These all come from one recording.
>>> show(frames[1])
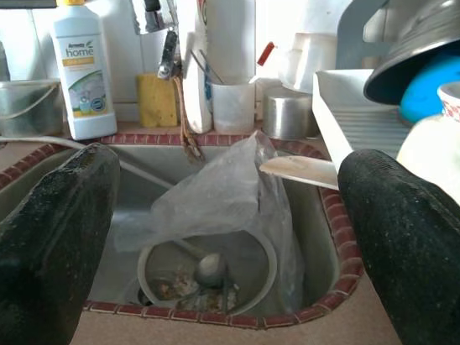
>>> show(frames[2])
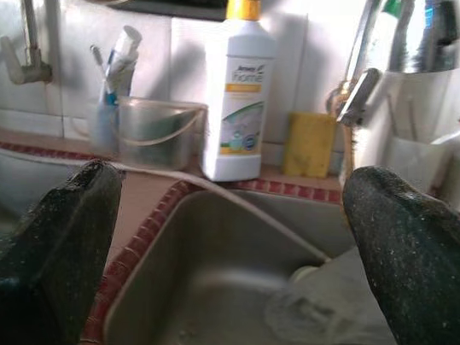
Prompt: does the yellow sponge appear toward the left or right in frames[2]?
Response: Right.

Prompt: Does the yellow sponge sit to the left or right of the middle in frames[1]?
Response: Left.

